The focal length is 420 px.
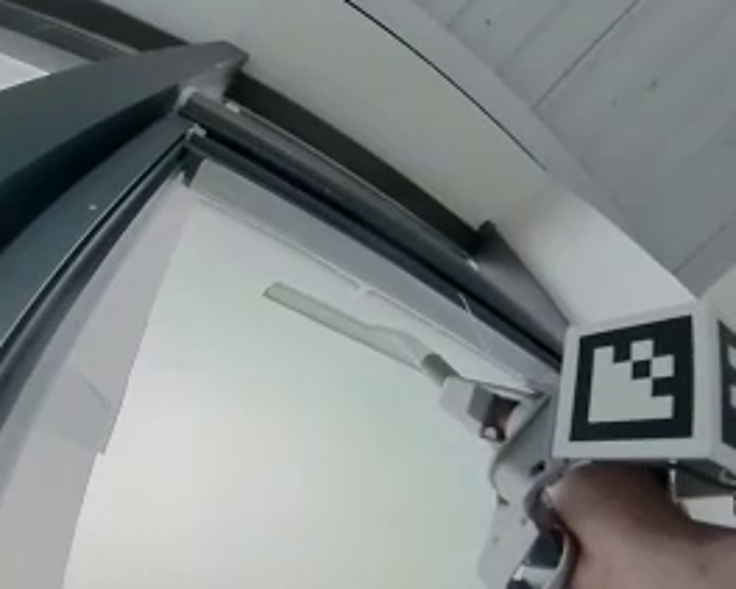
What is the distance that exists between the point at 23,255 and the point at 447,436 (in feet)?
1.339

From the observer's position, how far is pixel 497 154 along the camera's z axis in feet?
4.166

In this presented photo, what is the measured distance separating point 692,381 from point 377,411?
0.308m

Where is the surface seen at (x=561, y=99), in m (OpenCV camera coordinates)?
(0.672, -0.729, 1.461)

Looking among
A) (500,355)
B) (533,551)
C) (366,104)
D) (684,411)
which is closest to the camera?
(684,411)

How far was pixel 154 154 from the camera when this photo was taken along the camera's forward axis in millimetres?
340

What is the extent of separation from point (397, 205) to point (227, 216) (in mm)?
808

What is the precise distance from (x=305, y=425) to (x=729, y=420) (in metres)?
0.279

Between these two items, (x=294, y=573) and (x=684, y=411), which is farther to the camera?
(x=294, y=573)

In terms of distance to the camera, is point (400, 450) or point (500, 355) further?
point (500, 355)

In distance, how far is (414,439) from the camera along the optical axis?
15.64 inches

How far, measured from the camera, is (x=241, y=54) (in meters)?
0.977

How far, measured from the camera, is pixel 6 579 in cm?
12.0

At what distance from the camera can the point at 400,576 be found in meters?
0.251

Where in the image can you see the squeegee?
(363, 319)

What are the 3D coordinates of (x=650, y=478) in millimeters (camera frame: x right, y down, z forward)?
(124, 73, 149)

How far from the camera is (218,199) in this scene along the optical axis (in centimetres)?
52.2

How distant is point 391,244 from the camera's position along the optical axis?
556 mm
